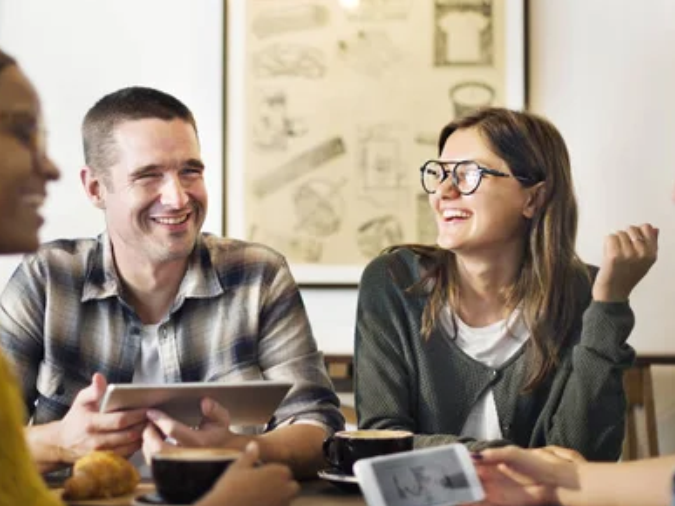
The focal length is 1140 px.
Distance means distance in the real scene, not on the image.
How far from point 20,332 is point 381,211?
1211mm

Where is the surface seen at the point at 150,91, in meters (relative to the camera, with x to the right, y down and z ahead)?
(-0.37, -0.32, 2.23)

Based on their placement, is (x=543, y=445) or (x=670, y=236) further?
(x=670, y=236)

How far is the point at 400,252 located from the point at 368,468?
999 mm

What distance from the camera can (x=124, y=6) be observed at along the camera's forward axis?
121 inches

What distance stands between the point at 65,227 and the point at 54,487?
1.49m

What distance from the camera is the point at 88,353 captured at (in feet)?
6.93

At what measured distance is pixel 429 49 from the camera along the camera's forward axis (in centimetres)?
307

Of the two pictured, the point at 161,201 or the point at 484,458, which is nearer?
the point at 484,458

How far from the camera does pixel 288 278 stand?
2.23m

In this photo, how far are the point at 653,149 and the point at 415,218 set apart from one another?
2.17ft

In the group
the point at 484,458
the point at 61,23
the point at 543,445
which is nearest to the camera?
the point at 484,458

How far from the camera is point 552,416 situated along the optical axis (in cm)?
208

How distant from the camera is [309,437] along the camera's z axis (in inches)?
74.5

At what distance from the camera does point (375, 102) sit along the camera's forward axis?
306cm

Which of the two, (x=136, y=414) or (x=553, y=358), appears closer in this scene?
(x=136, y=414)

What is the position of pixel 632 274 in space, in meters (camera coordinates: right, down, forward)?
(0.52, 0.04, 2.05)

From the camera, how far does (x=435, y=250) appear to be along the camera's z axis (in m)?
2.37

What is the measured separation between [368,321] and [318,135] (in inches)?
36.7

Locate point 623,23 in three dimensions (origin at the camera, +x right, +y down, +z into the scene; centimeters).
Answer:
(77, -62, 311)

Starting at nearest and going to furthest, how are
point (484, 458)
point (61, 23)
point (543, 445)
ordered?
point (484, 458), point (543, 445), point (61, 23)

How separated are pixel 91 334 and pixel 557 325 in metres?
0.88

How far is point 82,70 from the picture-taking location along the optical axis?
3.06 metres
